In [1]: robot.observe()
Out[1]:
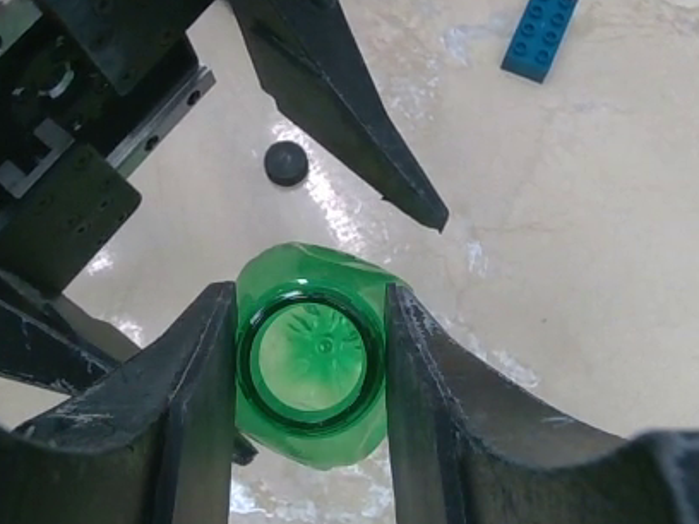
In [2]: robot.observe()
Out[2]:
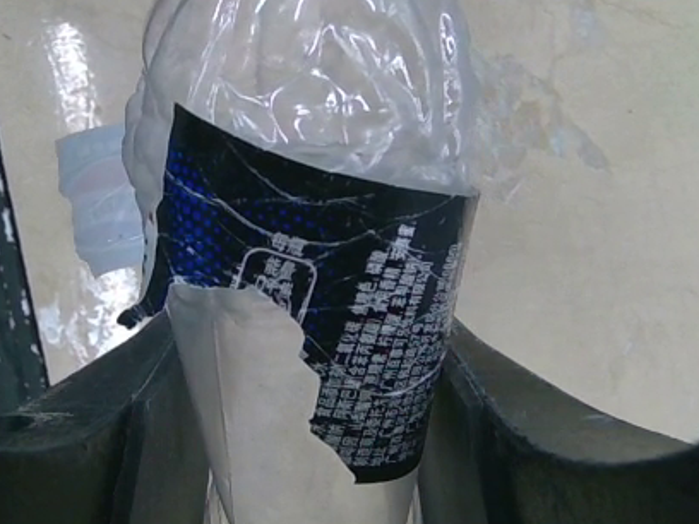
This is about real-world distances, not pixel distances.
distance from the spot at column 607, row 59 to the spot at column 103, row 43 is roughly 294 millimetres
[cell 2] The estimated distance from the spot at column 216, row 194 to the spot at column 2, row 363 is 334 millimetres.
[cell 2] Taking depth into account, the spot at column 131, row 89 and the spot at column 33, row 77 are 54 millimetres apart.
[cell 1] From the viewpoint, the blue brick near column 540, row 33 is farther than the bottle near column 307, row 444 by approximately 314 millimetres.
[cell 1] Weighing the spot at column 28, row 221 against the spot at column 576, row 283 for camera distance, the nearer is the spot at column 28, row 221.
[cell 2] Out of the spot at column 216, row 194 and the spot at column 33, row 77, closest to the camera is the spot at column 216, row 194.
